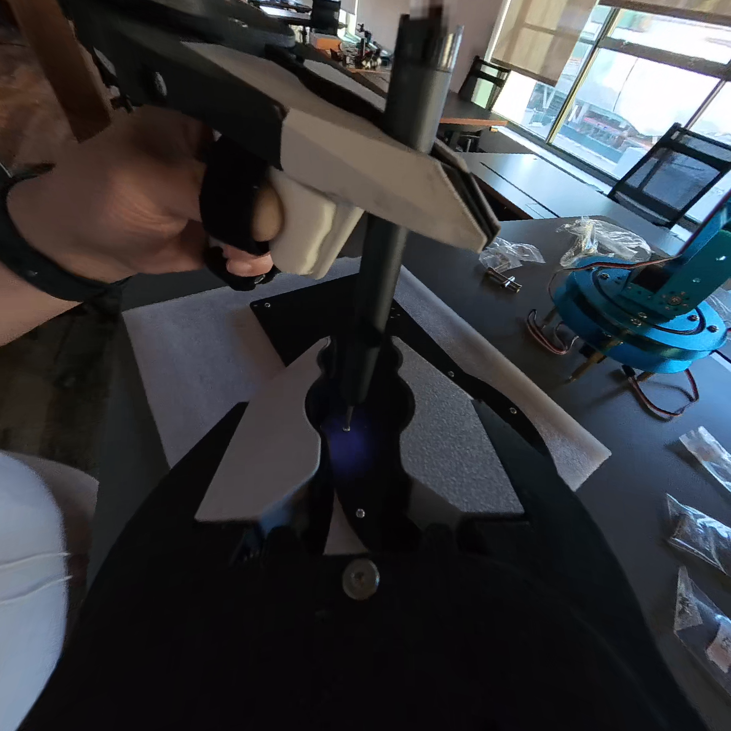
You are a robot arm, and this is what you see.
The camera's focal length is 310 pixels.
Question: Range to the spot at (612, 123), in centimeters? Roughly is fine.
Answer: 297

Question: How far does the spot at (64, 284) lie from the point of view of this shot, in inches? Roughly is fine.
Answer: 7

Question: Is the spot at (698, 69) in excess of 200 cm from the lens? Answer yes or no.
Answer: yes

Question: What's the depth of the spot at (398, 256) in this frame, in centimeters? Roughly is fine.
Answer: 11

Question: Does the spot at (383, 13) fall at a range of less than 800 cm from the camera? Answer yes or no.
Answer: yes

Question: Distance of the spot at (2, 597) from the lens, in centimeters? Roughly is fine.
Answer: 13

